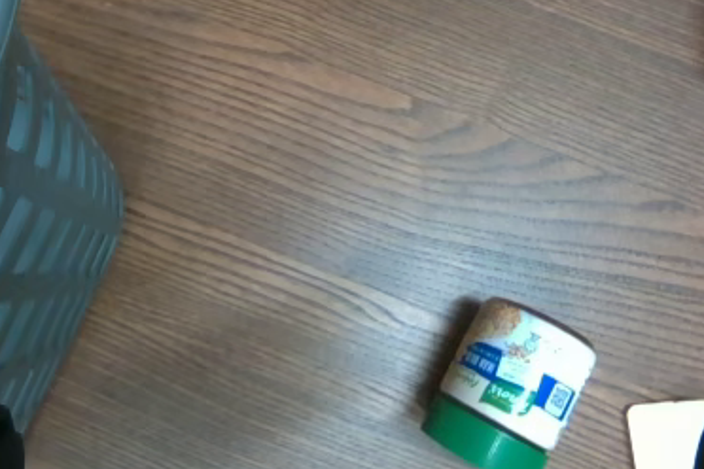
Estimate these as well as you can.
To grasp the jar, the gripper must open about 62 millimetres.
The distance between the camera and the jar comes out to 306 millimetres.
